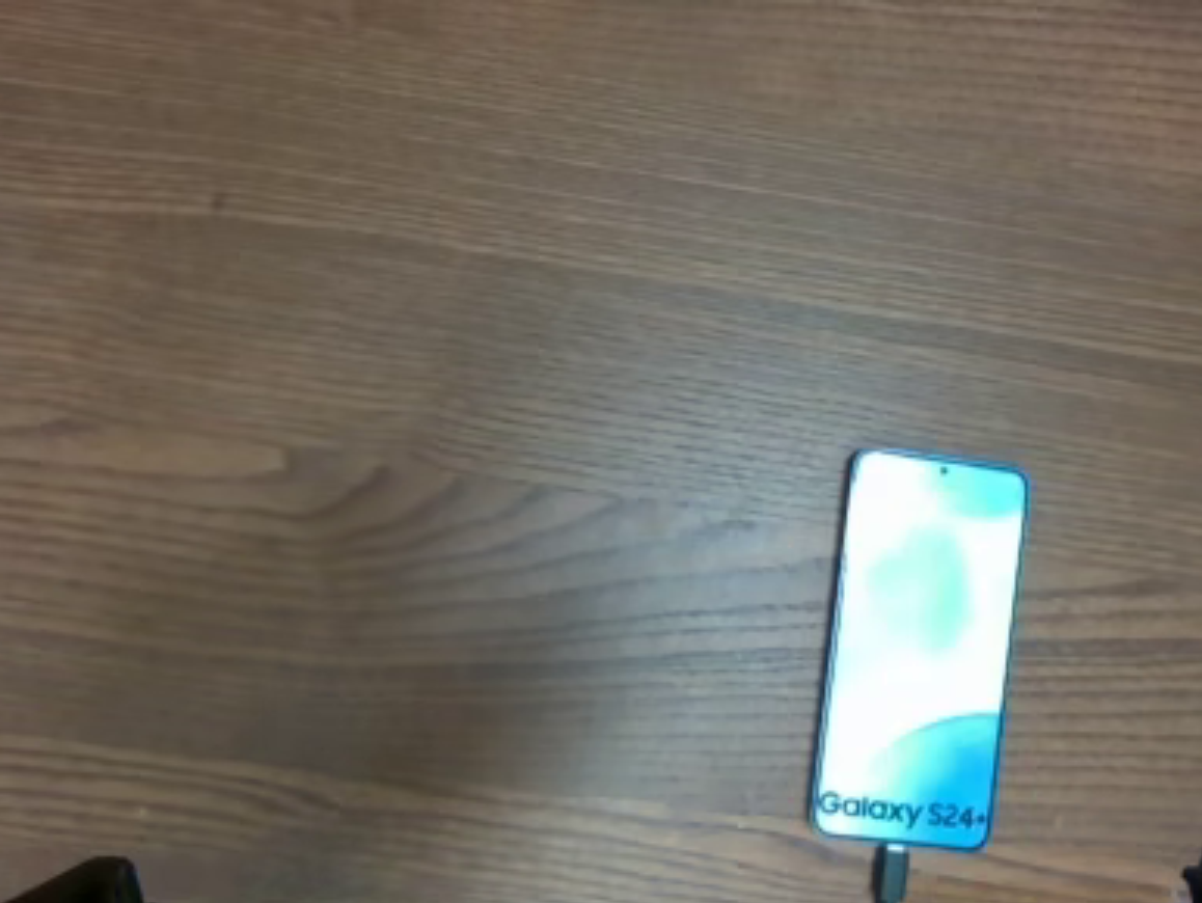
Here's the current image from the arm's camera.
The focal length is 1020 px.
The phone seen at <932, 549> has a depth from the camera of 41.2 centimetres.
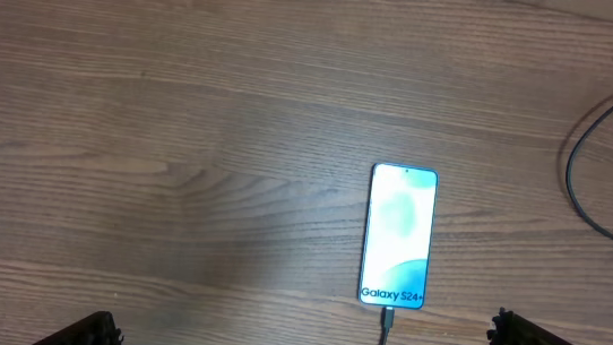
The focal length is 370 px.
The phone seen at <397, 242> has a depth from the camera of 41.1 centimetres.
